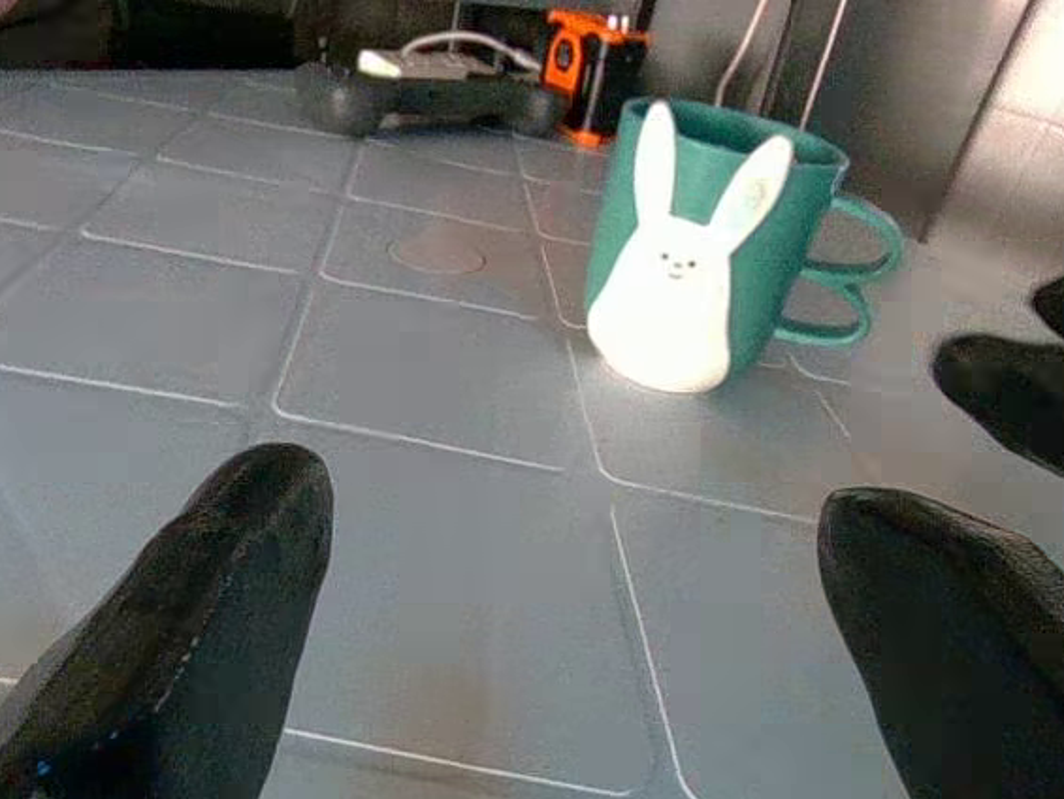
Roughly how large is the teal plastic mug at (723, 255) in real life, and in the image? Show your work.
Actual span ≈ 9.8 cm
Edges: (598, 229), (859, 284)
Span in the image = √((859 − 598)² + (284 − 229)²) = 267 px
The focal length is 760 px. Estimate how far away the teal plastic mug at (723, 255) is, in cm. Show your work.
Distance = focal length × actual span / span in the image = 760 × 9.8 / 267 = 27.9 cm
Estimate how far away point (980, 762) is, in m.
0.070
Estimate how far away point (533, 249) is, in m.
0.405
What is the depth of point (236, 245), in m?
0.344
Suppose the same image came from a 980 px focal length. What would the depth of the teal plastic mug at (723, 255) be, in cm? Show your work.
Distance = focal length × actual span / span in the image = 980 × 9.8 / 267 = 36.0 cm
